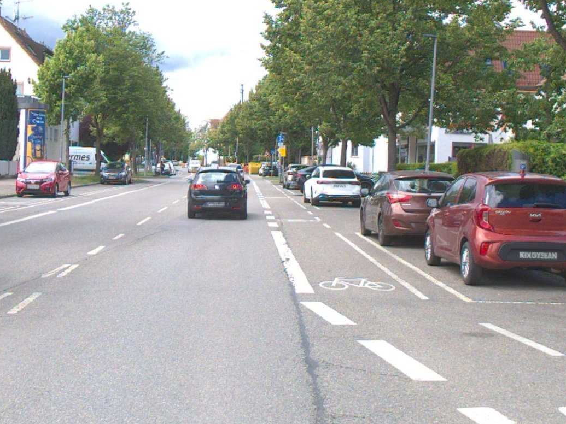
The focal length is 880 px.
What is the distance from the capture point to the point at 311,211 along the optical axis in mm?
29951

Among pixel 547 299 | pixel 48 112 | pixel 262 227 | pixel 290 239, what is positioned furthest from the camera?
pixel 48 112

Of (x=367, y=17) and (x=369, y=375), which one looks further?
(x=367, y=17)

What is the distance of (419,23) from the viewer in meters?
34.0

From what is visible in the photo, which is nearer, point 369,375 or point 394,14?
point 369,375

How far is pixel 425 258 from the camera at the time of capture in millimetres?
15550

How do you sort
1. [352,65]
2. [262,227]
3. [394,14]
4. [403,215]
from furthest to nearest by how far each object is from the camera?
1. [394,14]
2. [352,65]
3. [262,227]
4. [403,215]

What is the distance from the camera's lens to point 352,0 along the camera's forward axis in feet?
109

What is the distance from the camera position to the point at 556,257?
11.4 m

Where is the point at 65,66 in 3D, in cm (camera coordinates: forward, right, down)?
(5288, -1329, -847)

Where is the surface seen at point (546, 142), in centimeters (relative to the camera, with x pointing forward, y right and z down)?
(3038, 876, -223)

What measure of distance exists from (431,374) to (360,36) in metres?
29.6

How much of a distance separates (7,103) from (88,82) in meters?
5.21

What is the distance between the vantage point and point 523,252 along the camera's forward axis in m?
11.5

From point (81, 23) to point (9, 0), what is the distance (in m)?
44.7

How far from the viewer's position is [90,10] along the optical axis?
65662 mm

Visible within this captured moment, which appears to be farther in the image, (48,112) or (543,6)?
(48,112)

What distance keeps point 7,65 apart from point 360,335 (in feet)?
189

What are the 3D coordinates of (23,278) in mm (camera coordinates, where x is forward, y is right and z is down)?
(11900, -3555, 880)

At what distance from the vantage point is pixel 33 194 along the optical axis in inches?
1439

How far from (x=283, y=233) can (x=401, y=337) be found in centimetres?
1265

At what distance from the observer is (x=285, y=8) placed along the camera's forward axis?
115 ft

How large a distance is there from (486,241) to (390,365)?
5190 mm
